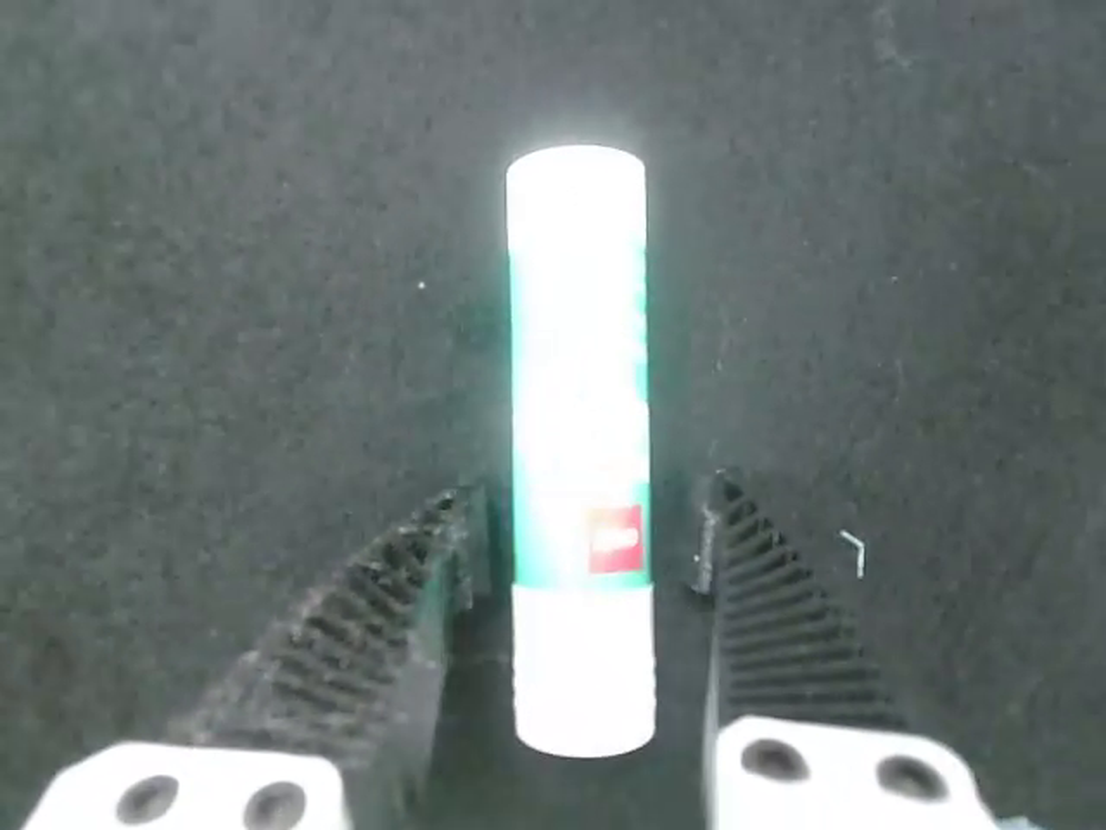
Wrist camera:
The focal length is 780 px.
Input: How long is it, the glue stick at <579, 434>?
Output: 8.7 centimetres
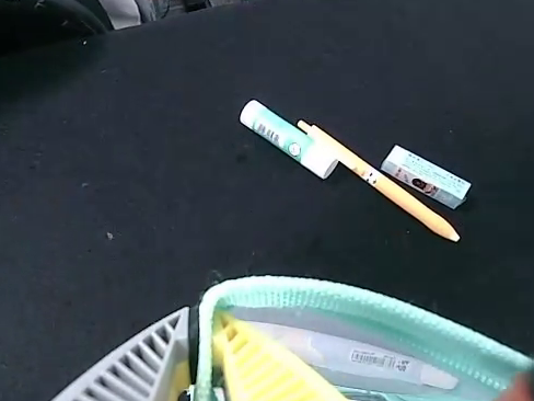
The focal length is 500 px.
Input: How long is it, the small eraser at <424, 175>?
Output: 5.1 centimetres
